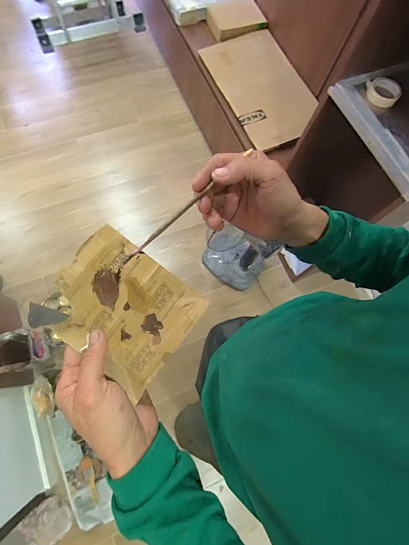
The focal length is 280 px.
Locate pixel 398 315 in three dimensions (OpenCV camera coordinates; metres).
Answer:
(0.172, 0.039, 0.256)

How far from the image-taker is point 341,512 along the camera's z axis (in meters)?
0.207

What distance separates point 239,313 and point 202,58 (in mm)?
1295

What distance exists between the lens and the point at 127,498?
8.92 inches

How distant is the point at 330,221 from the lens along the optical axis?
0.337 meters

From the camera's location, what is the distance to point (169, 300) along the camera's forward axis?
0.273m

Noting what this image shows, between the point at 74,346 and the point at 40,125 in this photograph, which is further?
the point at 40,125

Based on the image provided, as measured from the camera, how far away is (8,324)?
111.3 cm

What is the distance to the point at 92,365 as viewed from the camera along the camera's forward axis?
0.243 meters

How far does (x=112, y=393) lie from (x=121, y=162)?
168.9cm

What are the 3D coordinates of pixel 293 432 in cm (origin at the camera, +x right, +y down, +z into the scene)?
(8.7, 15.8, 27.7)

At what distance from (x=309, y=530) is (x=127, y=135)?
194.0 centimetres

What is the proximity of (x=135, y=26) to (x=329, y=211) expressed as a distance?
81.29 inches

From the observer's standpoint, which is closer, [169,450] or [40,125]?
[169,450]

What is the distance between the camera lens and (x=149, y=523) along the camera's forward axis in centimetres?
22.9

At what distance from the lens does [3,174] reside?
1574mm

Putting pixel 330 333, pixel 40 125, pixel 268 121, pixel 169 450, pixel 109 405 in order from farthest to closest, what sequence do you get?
pixel 40 125 > pixel 268 121 > pixel 330 333 > pixel 169 450 > pixel 109 405

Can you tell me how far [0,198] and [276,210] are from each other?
1.766 metres

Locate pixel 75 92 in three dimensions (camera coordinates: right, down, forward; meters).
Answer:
(-0.836, -1.161, 1.815)

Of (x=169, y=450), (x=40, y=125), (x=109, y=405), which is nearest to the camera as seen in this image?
(x=109, y=405)

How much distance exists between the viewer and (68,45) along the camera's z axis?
5.702 ft

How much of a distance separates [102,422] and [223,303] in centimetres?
128.3

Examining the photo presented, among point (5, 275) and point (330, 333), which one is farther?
point (5, 275)
